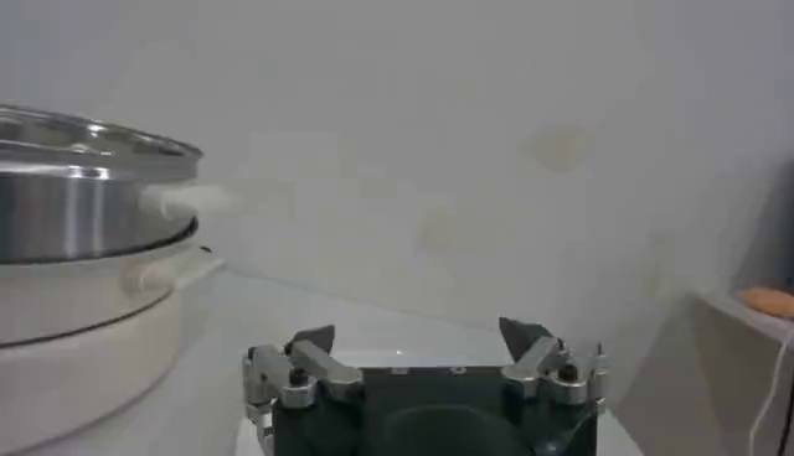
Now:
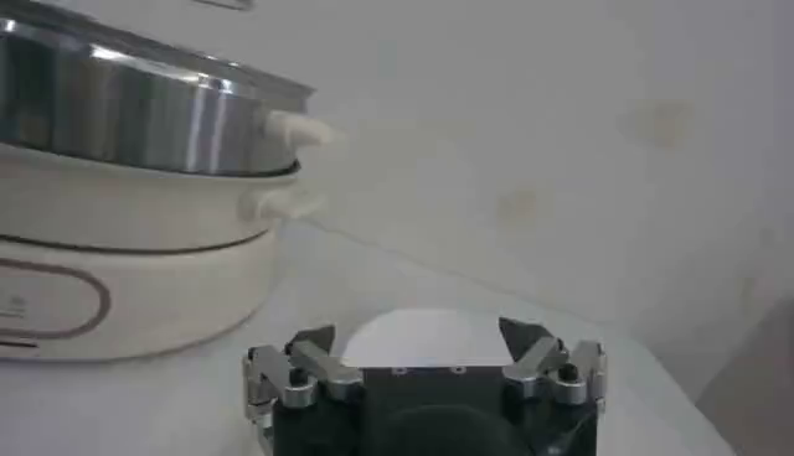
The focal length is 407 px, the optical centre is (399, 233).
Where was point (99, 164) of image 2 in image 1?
out of view
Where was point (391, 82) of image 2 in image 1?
[305, 130]
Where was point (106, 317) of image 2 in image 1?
out of view
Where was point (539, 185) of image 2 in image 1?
[454, 216]
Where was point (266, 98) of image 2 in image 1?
[147, 175]
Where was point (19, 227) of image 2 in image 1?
out of view
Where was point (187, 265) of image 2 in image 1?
[77, 346]
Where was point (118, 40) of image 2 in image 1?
out of view
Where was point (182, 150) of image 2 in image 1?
[60, 239]
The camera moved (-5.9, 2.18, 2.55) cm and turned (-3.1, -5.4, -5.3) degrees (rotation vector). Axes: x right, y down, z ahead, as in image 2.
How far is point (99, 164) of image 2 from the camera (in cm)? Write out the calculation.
Match in image 1: out of view, so can't triangulate
Depth ≈ 22.5 cm
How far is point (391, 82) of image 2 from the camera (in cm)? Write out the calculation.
Match in image 1: (305, 130)
Lens distortion: small
With the camera's turn undone = (305, 130) rotated by (3.1, 5.4, 5.3) degrees = (354, 102)
Shift in x = 354 - 391 = -37 px
Pixels from centre = 354 - 399 = -45 px
Depth = (focal length × move right - pixels from centre × move ahead) / shift = (407 × (-5.9) - (-45) × 2.55) / (-37) = (-2401.3 - (-114.75)) / (-37) = -2286.55 / (-37) = 61.8 cm
